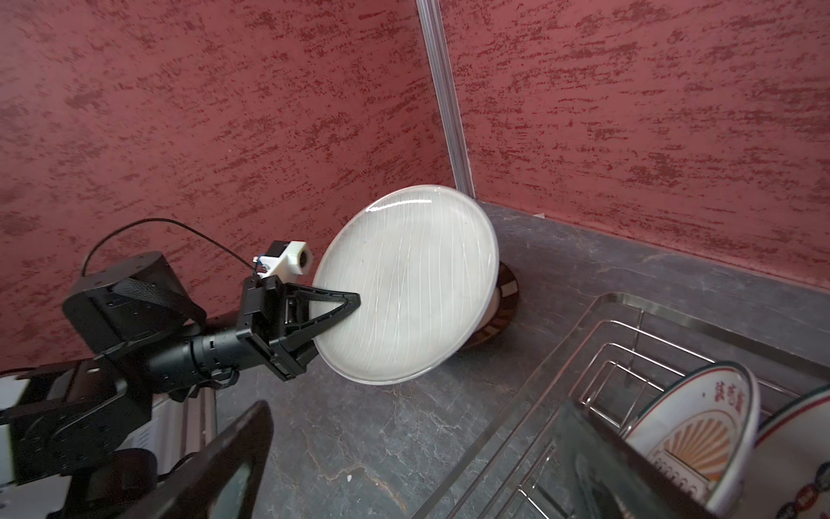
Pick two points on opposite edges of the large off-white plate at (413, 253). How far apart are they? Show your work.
Real span ≈ 19.9 cm
Edges: (326, 362), (480, 208)
Apparent span = √((480 − 326)² + (362 − 208)²) = 218 px
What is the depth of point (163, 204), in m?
0.485
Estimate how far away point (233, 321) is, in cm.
27.9
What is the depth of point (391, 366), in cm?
25.7
